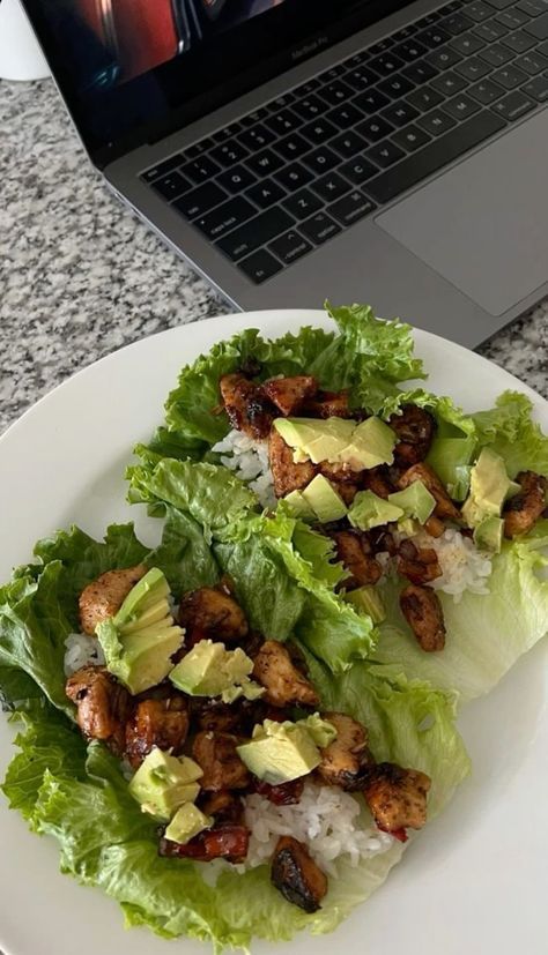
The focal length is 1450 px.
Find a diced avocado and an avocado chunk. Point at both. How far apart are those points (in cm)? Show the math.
Diced avocado: at (215, 672), depth ≈ 57.6 cm
Avocado chunk: at (141, 635), depth ≈ 58.3 cm
Offset across the image ≈ 3.3 cm
Depth offset = 58.3 - 57.6 = 0.7 cm
Straight-line distance = √(offset across the image² + depth offset²) = √(3.3² + 0.7²) = 3.4 cm
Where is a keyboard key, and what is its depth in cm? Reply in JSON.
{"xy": [434, 156], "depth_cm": 80.0}
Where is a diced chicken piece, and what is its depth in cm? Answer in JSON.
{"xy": [100, 704], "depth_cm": 56.5}
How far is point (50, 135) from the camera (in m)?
0.857
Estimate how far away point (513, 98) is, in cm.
83.6
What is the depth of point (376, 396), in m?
0.664
